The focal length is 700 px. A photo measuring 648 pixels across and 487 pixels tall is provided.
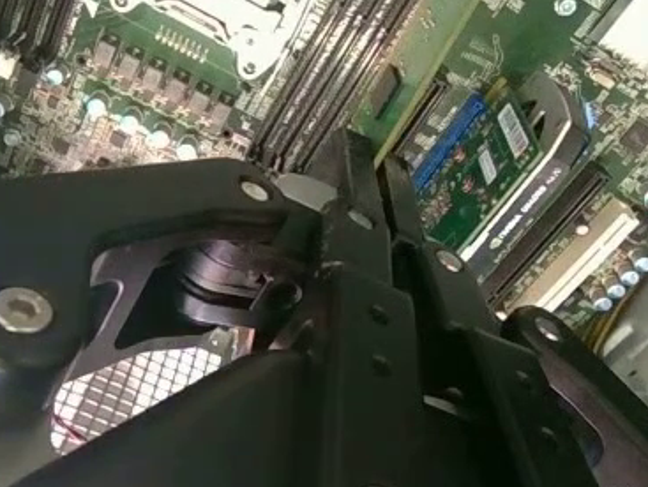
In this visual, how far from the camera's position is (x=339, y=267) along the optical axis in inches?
4.11

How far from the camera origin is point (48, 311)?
0.08 meters

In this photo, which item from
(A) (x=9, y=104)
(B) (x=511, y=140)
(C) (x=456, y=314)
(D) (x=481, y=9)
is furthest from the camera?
(A) (x=9, y=104)

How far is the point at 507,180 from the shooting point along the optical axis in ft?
0.76

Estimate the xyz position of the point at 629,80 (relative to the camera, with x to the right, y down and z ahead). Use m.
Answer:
(0.122, -0.065, 0.276)

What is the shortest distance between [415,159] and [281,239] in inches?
7.52

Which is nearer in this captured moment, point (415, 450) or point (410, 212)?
point (415, 450)

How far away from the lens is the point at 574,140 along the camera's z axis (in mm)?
220

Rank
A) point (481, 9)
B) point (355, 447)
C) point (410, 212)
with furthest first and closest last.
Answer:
point (481, 9) → point (410, 212) → point (355, 447)

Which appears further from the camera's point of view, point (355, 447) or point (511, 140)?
point (511, 140)

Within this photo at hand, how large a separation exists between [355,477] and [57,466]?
2.8cm

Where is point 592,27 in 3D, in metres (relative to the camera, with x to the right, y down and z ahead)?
(0.103, -0.083, 0.264)

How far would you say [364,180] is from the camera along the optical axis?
0.14 metres

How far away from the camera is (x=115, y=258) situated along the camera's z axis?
9.3 centimetres

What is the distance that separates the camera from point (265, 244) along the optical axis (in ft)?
0.39

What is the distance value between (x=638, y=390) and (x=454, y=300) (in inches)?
8.94

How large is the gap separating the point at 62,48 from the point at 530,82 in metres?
0.18

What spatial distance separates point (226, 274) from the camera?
11.4 centimetres

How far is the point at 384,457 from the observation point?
73mm

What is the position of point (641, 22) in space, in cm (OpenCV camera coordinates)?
(11.6, -8.1, 25.1)

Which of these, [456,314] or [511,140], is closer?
[456,314]

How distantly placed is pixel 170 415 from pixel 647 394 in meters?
0.28

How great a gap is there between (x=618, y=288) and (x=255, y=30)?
0.20m
